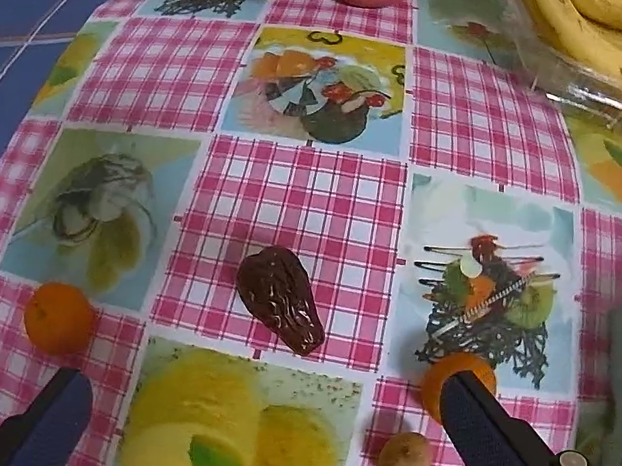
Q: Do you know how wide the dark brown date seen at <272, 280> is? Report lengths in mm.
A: 30 mm
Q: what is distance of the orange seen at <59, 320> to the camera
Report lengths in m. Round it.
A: 0.19 m
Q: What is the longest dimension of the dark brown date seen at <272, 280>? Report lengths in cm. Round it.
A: 5 cm
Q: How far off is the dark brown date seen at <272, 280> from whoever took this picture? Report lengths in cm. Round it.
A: 19 cm
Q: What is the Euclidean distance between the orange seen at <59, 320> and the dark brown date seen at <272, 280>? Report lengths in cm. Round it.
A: 11 cm
